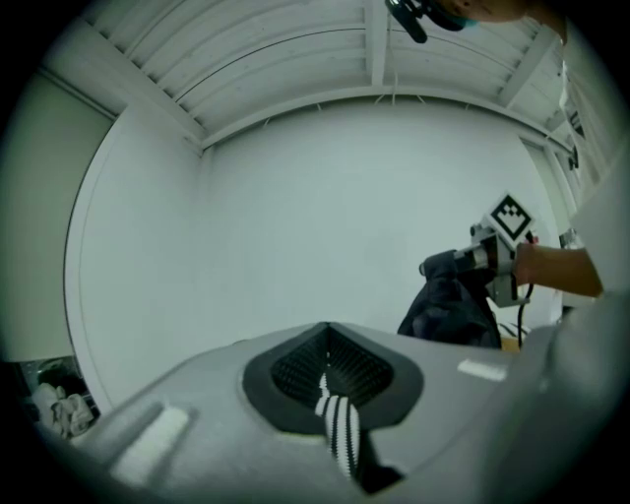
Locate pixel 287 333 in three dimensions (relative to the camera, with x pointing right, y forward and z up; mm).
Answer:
(-20, 90, -55)

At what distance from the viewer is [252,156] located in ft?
3.676

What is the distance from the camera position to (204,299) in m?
1.043

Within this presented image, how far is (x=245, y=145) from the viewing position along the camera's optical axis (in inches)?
45.57

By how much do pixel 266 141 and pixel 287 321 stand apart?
1.480 metres

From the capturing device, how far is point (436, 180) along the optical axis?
796 millimetres

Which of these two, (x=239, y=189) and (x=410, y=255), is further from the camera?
(x=239, y=189)

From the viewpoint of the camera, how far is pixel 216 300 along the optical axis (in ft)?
3.379

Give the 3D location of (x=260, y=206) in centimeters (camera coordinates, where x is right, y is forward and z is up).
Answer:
(-43.4, 104.8, 33.4)

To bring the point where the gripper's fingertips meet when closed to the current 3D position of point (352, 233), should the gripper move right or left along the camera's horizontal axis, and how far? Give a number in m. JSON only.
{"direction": "right", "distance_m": 0.202}

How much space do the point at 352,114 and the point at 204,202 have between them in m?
1.542

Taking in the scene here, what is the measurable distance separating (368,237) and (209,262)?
1.246m

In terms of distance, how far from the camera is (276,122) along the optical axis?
111.3 centimetres

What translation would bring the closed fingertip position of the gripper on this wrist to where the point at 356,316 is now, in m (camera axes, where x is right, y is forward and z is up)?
(0.223, 0.723, -0.342)

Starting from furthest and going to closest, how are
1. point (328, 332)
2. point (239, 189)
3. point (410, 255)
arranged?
1. point (239, 189)
2. point (410, 255)
3. point (328, 332)

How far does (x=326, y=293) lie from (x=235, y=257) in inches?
28.58

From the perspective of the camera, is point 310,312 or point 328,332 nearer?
point 328,332

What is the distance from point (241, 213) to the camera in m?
1.078

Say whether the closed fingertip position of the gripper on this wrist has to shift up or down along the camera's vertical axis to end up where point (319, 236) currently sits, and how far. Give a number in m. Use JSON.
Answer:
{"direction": "up", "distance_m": 0.141}

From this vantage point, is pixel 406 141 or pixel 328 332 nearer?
pixel 328 332

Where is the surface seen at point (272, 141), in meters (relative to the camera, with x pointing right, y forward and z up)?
(-0.400, 1.092, 0.954)

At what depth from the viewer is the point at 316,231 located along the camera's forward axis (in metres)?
0.932

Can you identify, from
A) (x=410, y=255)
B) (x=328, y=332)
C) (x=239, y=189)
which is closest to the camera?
(x=328, y=332)

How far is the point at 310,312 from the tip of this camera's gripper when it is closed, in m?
0.859

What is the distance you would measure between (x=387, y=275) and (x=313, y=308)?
0.493m

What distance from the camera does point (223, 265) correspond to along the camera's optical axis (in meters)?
1.055

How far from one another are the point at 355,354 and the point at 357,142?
1243 millimetres
